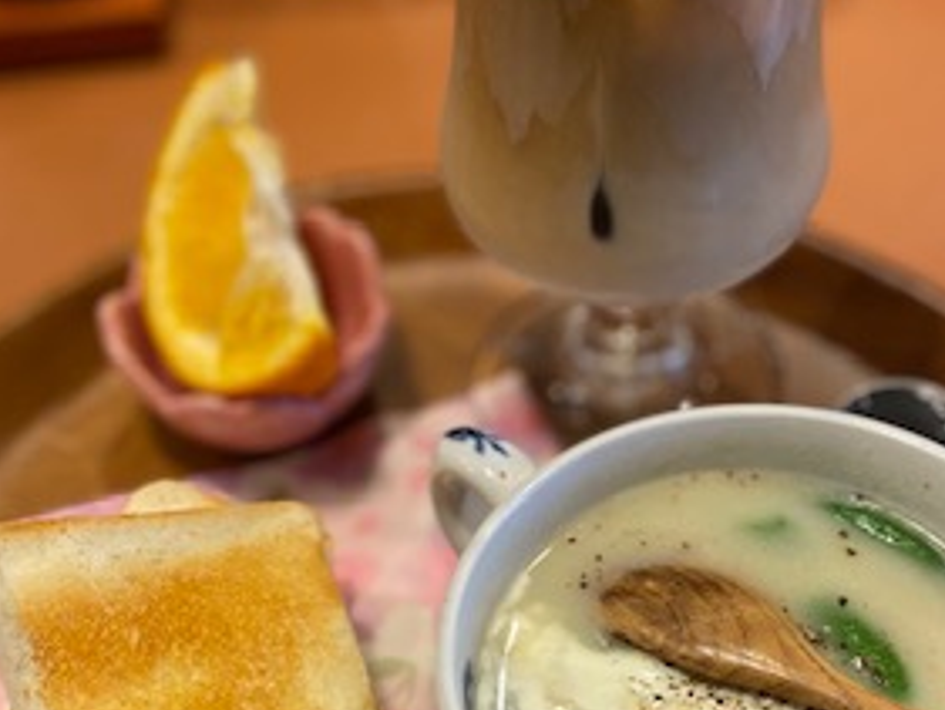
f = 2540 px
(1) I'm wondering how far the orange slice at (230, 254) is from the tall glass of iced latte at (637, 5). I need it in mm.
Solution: Roughly 122 mm in a straight line.
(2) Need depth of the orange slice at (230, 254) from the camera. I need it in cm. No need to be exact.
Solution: It's 57 cm away.
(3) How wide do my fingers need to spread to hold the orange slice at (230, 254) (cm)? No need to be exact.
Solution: 4 cm or so.
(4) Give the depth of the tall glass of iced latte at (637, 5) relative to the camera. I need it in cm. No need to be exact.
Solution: Approximately 50 cm.
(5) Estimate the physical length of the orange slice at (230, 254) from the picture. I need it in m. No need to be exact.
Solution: Maybe 0.07 m.
